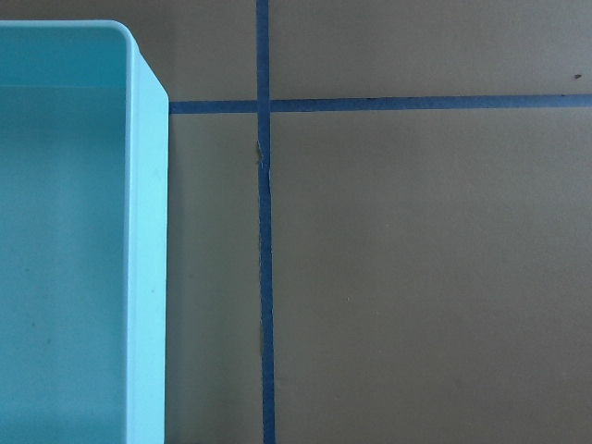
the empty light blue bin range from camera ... 0.300 meters
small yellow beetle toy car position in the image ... not in frame
